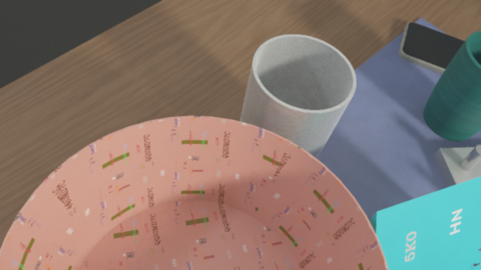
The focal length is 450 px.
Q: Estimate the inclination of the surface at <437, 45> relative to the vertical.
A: About 90 deg.
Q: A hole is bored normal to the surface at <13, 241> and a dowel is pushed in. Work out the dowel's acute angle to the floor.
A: About 8 deg.
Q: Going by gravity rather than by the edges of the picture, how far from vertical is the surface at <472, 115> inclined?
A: About 4 deg.
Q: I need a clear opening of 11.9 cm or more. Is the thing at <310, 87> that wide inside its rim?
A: No.
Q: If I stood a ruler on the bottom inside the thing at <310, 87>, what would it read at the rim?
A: About 11.4 cm.
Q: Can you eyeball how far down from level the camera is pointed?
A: About 54 deg.
